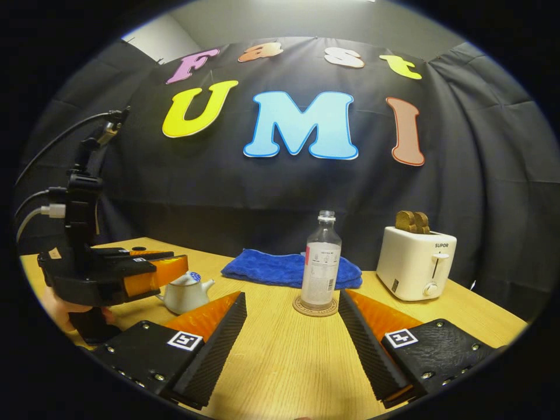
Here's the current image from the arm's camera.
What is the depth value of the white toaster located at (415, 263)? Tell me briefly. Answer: Roughly 28.3 cm from the viewpoint.
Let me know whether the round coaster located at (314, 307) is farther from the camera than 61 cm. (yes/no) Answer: no
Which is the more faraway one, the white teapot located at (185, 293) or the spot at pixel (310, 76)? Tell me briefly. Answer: My answer is the spot at pixel (310, 76).
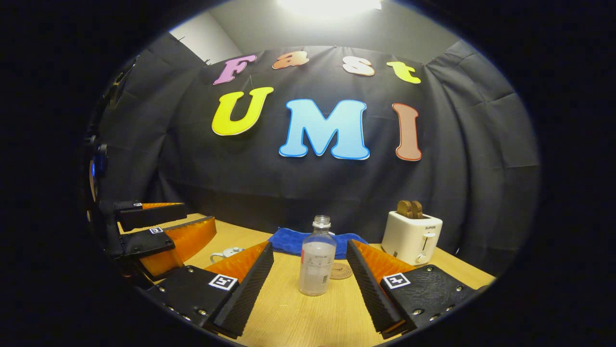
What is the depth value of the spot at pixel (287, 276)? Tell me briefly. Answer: Roughly 30.2 cm from the viewpoint.
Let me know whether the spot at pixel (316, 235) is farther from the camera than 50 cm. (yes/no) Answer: no
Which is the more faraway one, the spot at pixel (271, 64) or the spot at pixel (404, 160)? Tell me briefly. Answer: My answer is the spot at pixel (271, 64).
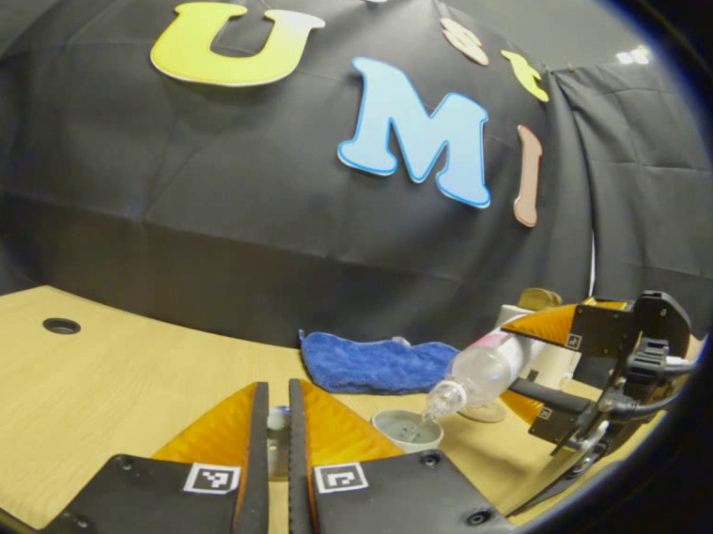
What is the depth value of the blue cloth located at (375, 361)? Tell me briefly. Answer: Roughly 47.3 cm from the viewpoint.
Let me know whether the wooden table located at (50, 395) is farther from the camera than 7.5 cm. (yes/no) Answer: yes
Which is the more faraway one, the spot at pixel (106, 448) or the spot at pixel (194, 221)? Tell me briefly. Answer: My answer is the spot at pixel (194, 221).
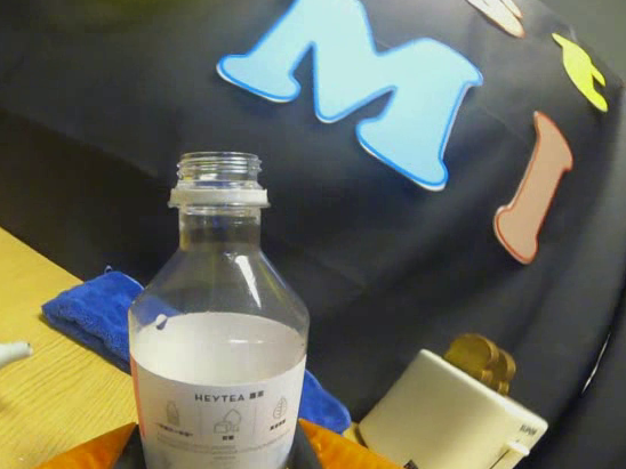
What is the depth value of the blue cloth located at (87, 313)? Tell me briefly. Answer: Roughly 30.0 cm from the viewpoint.
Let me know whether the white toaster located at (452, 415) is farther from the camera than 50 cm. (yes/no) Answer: no
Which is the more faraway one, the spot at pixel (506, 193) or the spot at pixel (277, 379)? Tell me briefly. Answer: My answer is the spot at pixel (506, 193).
